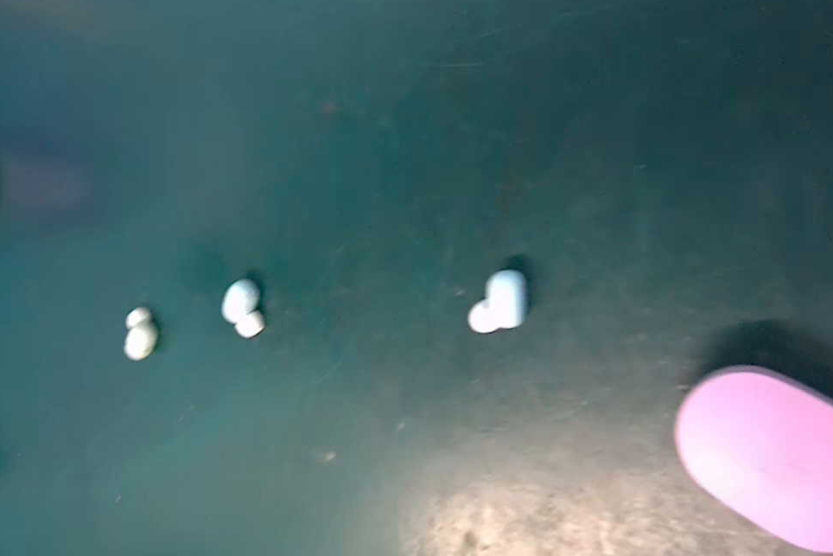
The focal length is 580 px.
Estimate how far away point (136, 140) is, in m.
0.351
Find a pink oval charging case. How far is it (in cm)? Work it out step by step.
Location: (775, 450)
Opposite edges: (755, 524), (826, 398)
Size in the image = √((826 - 755)² + (524 - 398)²) = 145 px
Actual size ≈ 4.0 cm
Distance from the camera = focal length · actual size / size in the image = 580 · 4.0 / 145 = 16.0 cm
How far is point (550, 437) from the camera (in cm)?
23.2
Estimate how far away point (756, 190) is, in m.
0.189
